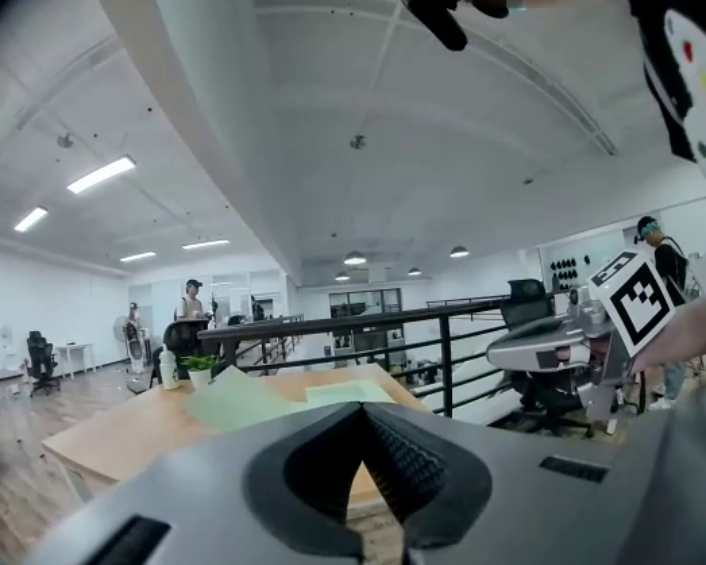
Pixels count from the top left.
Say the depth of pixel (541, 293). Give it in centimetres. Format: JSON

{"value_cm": 125.6}

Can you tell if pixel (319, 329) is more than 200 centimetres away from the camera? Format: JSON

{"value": false}

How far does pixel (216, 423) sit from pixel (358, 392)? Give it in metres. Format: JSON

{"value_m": 0.442}

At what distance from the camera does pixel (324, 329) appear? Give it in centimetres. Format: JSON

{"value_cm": 119.0}

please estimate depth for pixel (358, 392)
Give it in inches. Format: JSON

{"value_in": 24.8}

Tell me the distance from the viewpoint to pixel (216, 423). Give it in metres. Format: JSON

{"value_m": 0.325}

